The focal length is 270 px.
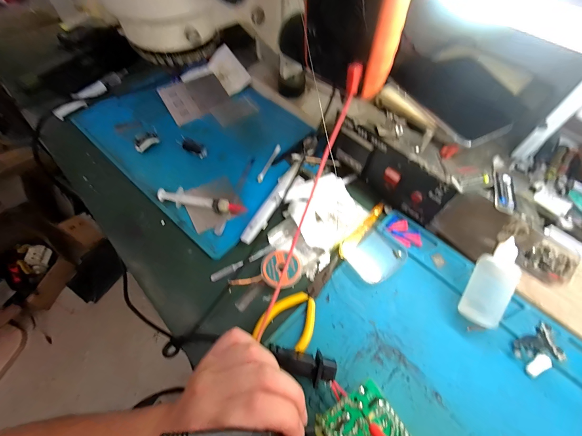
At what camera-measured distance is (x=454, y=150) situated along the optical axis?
0.932 ft

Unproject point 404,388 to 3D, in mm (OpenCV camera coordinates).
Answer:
(105, 158, 252)

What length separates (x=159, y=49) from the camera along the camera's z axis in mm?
254

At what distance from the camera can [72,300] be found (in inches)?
39.59

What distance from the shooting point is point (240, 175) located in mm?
379

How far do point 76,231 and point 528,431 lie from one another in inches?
49.03

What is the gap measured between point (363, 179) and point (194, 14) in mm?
254

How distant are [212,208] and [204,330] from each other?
0.142m

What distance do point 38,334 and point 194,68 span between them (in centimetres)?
107.3

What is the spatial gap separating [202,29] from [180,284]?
0.839ft

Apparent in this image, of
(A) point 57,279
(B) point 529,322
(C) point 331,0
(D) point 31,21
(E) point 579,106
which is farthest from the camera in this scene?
(A) point 57,279

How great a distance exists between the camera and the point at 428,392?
0.251 meters

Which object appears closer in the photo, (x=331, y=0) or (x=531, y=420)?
(x=331, y=0)

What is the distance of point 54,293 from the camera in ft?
3.226

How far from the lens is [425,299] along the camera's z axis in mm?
294

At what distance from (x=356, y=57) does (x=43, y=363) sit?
1.296 m

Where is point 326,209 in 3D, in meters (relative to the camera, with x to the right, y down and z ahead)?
(0.044, -0.010, 0.341)

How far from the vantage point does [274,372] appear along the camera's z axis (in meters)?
0.199

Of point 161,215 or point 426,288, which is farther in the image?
point 161,215

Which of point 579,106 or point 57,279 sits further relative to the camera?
point 57,279

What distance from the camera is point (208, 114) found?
443 millimetres

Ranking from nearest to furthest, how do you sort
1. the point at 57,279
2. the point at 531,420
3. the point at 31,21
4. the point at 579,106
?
1. the point at 531,420
2. the point at 579,106
3. the point at 31,21
4. the point at 57,279

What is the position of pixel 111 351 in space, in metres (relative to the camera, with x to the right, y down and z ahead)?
(-0.641, 0.477, 0.973)
